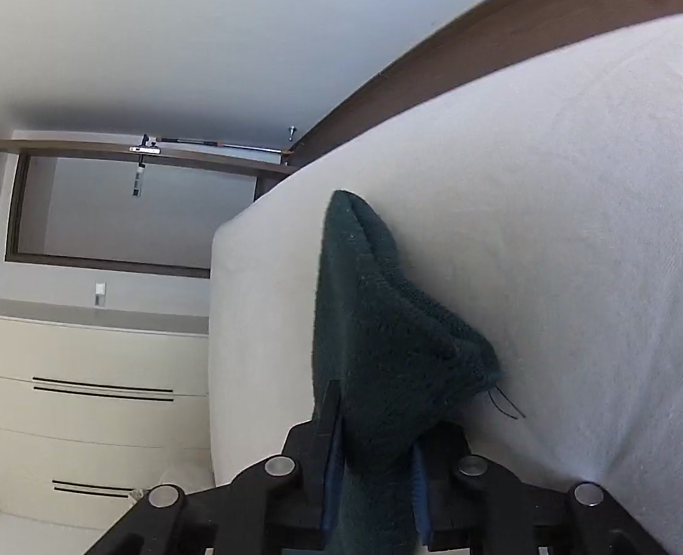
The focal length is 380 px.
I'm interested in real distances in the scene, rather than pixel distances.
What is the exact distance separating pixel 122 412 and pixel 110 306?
2.352ft

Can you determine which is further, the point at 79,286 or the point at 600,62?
the point at 79,286

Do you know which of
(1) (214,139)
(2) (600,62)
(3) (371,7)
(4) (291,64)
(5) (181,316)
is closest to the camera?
(2) (600,62)

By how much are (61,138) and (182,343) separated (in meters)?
1.435

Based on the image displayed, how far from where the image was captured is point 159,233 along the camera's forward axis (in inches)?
114.59

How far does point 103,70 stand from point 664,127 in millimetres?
1685

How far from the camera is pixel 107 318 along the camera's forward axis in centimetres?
211.5

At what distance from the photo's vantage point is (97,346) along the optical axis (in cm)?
199.8

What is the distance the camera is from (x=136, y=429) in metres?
2.137

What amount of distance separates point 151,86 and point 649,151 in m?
1.707

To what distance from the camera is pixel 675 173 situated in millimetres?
58

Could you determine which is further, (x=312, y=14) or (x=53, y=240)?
(x=53, y=240)

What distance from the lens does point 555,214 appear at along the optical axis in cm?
9.0

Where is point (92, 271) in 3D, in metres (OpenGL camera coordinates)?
(-1.735, 0.066, -2.280)

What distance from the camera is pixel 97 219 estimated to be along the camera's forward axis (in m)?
2.752

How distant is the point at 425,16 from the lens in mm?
889

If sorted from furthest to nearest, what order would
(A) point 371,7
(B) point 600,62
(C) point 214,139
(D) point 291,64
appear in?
(C) point 214,139
(D) point 291,64
(A) point 371,7
(B) point 600,62

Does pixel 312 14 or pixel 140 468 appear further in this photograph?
pixel 140 468

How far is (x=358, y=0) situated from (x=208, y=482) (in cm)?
183.0

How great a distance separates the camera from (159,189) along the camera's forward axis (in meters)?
2.991

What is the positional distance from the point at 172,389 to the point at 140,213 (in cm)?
154.7

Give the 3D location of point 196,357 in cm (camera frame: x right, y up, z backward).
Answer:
(-90.1, -48.0, -222.0)

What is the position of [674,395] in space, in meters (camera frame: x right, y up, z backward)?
(0.071, -0.024, -0.056)
